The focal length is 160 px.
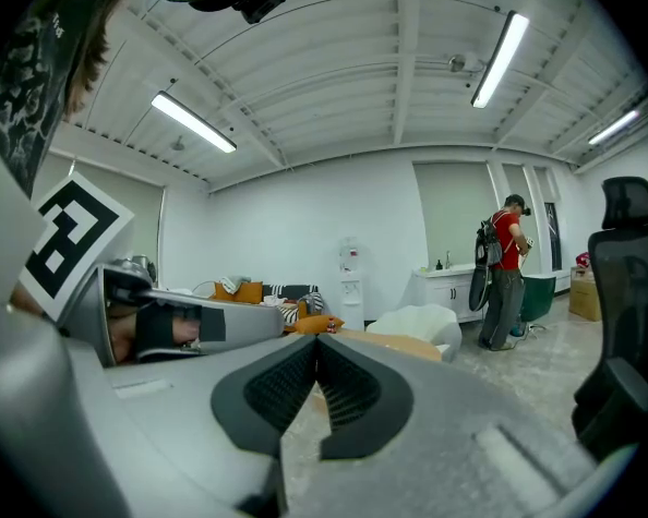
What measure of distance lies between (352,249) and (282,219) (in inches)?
51.79

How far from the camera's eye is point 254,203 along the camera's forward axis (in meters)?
2.803

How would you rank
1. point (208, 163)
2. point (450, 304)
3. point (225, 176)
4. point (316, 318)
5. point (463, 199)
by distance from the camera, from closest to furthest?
point (316, 318), point (450, 304), point (463, 199), point (208, 163), point (225, 176)

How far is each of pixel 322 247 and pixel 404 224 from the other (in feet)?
4.081

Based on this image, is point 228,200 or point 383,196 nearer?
point 383,196

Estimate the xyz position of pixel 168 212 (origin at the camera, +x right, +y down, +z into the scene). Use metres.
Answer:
(-2.742, -0.815, 2.171)

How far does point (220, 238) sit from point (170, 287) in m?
1.338

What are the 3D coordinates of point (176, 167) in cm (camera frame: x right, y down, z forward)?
(-270.9, -167.8, 213.4)

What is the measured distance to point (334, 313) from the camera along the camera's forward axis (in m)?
2.419

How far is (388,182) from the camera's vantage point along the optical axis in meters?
2.265

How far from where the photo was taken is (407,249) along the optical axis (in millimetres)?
2184

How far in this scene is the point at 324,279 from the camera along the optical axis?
2.464 meters

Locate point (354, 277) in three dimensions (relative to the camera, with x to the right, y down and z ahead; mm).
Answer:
(378, 235, 2061)

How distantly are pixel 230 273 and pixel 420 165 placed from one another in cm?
382.7

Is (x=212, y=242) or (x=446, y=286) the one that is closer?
(x=446, y=286)

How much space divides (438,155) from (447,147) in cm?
27.7

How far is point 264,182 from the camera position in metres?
2.773

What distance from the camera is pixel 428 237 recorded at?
2.166 meters

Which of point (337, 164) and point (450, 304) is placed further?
point (337, 164)

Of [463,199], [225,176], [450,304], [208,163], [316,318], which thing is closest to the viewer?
[316,318]

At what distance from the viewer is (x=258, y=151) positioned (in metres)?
2.276

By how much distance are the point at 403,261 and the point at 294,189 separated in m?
2.061

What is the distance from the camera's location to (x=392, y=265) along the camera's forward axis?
2.229m
